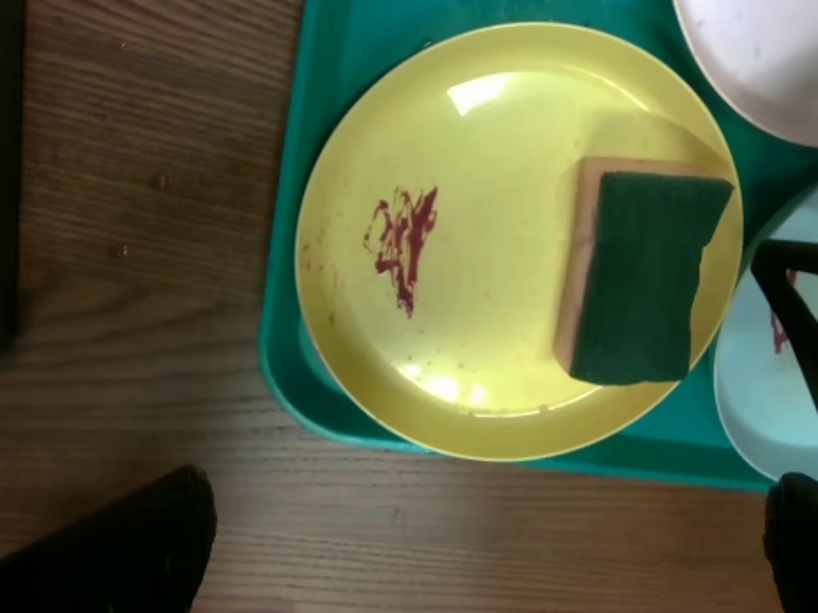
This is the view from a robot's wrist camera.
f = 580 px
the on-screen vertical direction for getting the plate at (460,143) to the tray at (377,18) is up
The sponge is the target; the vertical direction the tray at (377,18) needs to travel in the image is down.
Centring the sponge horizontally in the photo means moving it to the left.
